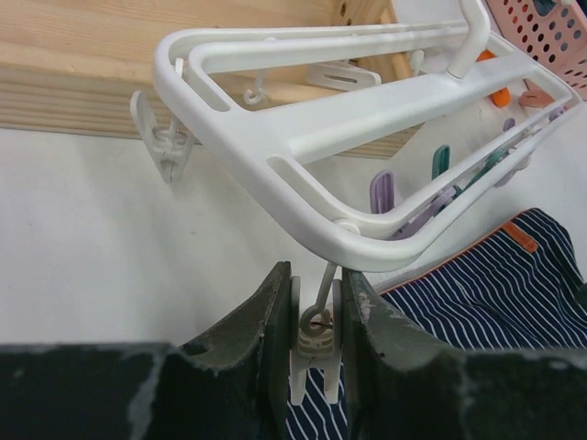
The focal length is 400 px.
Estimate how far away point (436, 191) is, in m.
0.151
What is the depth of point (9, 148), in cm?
22.4
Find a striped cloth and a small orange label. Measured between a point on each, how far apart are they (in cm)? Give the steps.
Striped cloth: pixel (492, 300), depth ≈ 29.0 cm
Small orange label: pixel (523, 238), depth ≈ 31.4 cm
Offset in the image plane ≈ 5.6 cm
Depth offset = 31.4 − 29.0 = 2.4 cm
Straight-line distance = √(offset in the image plane² + depth offset²) = √(5.6² + 2.4²) = 6.1 cm
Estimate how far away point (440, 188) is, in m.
0.153
